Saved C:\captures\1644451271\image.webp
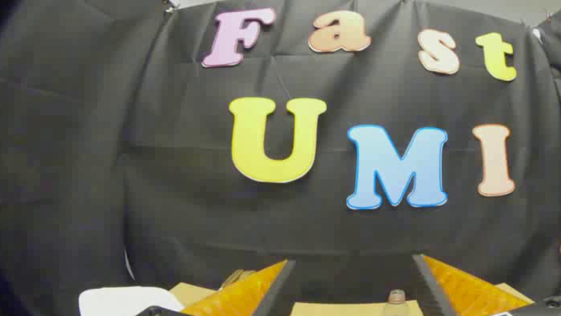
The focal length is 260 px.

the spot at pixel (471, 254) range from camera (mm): 690
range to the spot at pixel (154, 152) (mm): 971
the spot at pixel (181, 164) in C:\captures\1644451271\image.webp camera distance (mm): 949
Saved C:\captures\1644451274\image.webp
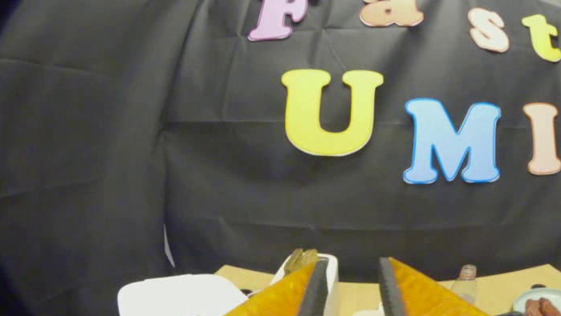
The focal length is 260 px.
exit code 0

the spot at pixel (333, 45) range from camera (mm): 848
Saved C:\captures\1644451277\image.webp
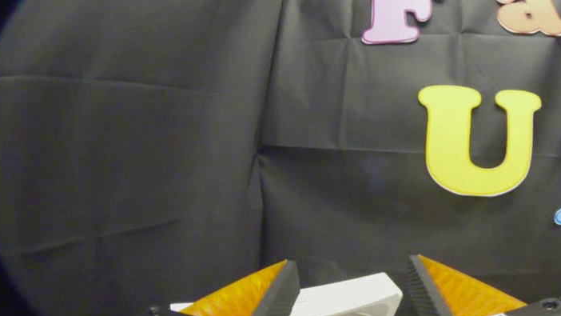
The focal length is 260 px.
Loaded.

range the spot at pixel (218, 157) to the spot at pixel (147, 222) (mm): 303
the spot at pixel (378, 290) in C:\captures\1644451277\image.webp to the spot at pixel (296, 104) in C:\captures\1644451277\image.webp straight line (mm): 689
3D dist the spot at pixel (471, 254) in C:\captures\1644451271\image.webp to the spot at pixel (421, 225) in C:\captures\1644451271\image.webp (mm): 271
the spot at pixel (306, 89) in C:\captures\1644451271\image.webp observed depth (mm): 909
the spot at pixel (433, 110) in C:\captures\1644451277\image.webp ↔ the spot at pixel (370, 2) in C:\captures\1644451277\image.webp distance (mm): 508
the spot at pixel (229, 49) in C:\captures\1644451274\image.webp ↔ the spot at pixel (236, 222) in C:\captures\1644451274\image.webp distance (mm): 776
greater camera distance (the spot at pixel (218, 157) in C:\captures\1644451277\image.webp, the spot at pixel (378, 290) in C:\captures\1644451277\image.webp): spot at pixel (218, 157) in C:\captures\1644451277\image.webp
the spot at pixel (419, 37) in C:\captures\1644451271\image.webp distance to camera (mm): 813
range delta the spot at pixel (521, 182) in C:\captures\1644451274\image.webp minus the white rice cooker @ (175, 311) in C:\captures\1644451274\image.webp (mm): 185
